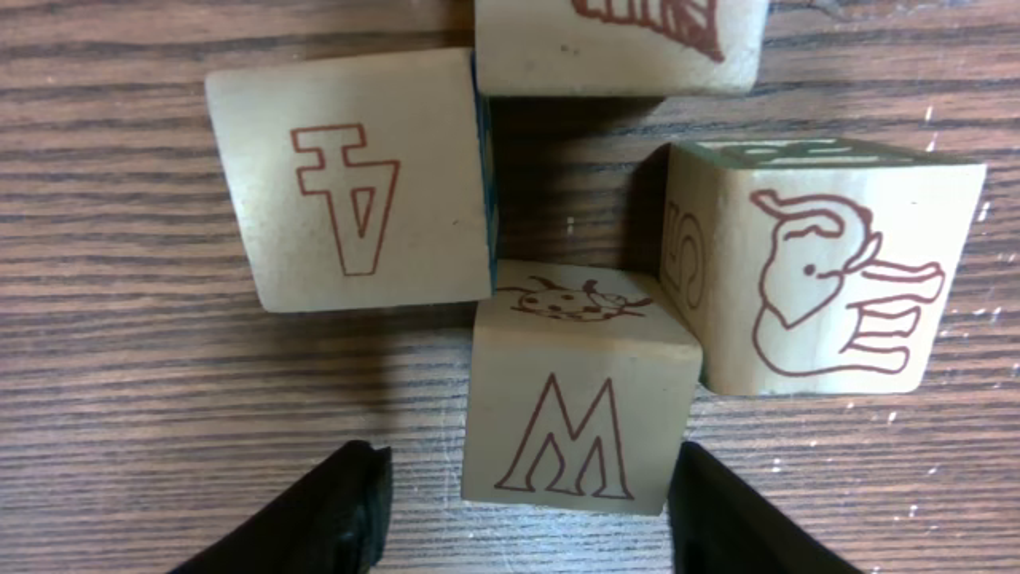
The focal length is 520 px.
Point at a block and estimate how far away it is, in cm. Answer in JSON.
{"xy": [585, 356], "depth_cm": 6.9}
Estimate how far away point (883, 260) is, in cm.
6.2
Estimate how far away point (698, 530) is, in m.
0.08
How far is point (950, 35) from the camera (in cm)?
8.0
